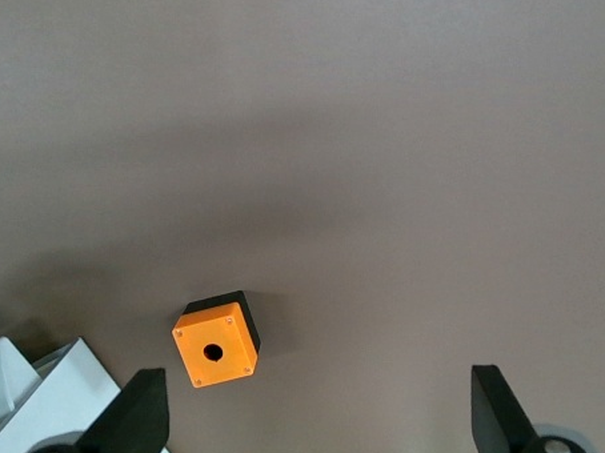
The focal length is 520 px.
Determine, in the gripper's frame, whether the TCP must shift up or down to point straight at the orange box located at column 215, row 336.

down

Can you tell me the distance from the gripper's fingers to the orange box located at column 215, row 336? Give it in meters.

0.444 m

